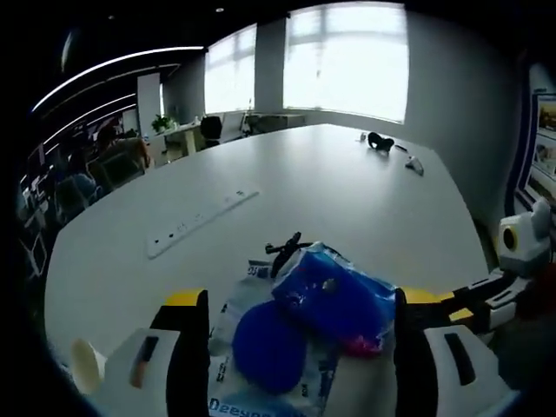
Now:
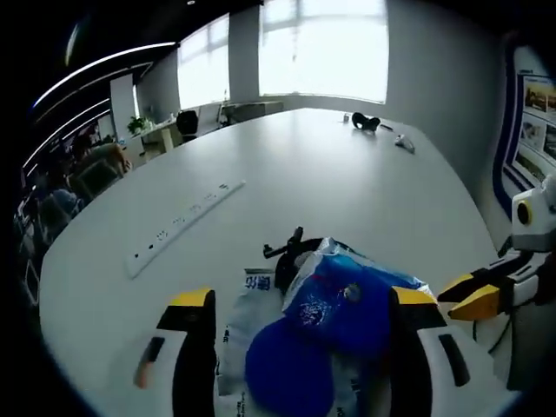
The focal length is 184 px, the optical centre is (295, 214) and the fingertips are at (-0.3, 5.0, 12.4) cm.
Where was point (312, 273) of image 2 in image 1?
[297, 266]
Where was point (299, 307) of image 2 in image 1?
[284, 292]
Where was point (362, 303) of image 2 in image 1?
[339, 295]
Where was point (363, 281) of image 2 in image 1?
[341, 279]
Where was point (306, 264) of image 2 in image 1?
[292, 257]
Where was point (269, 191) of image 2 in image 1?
[281, 200]
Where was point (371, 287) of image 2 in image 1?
[348, 284]
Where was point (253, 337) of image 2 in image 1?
[244, 313]
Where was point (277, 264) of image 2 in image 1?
[275, 259]
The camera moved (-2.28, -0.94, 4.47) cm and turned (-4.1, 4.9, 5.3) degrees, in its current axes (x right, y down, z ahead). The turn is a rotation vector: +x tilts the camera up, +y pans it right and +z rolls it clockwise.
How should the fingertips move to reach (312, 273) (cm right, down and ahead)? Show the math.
Match in image 1: (297, 266)
Lens distortion: small
Without the rotation = (297, 266) rotated by (4.1, -4.9, -5.3) degrees = (285, 252)
Shift in x = 285 - 312 = -27 px
Pixels from centre = 285 - 295 = -10 px
Depth = (focal length × move right - pixels from centre × move ahead) / shift = (184 × (-2.28) - (-10) × 4.47) / (-27) = (-419.52 - (-44.7)) / (-27) = -374.82 / (-27) = 13.9 cm
Right of the camera ≈ 1.4 cm
Down from the camera ≈ 4.7 cm
From the fingertips = (right, down, depth) - fingertips = (1.4, 4.7, 13.9) - (-0.3, 5.0, 12.4) = (1.7, -0.3, 1.5) cm
Would the fingertips close on that exact spot? maybe
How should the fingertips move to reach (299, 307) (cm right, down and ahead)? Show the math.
Match in image 1: (284, 292)
Lens distortion: too large to triangulate
Estimated depth ≈ 13.8 cm
Right of the camera ≈ 0.3 cm
Down from the camera ≈ 7.6 cm
From the fingertips = (right, down, depth) - fingertips = (0.3, 7.6, 13.8) - (-0.3, 5.0, 12.4) = (0.6, 2.6, 1.4) cm
Would the fingertips close on that exact spot? no
